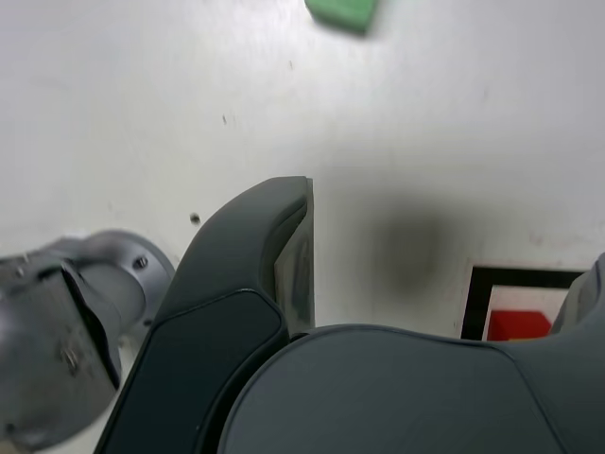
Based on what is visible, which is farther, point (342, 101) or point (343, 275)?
point (343, 275)

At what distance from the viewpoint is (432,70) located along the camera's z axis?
24.8cm

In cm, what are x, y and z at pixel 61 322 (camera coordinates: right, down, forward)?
(-15.2, 6.1, 23.4)

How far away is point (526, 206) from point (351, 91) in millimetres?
155

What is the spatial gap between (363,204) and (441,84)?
100 millimetres

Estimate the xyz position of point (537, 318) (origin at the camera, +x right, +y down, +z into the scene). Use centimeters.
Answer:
(18.7, 7.1, 28.7)

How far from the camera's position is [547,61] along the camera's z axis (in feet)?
0.777

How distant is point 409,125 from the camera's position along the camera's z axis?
26.3cm

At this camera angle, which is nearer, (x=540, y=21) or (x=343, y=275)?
(x=540, y=21)

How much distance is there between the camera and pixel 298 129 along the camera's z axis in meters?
0.275

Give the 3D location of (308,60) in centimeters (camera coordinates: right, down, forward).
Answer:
(0.6, -11.7, 25.7)

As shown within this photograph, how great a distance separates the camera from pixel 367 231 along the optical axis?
0.296m

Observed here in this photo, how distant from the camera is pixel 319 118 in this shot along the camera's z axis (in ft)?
0.887

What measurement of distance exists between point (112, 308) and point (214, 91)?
0.602 feet

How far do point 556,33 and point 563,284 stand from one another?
0.599ft

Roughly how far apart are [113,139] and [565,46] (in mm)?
330

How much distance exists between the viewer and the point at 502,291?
297 millimetres

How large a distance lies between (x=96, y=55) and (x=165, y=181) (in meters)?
0.105

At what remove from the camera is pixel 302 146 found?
0.279m

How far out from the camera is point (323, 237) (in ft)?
0.994

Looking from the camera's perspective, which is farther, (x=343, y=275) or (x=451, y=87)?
(x=343, y=275)
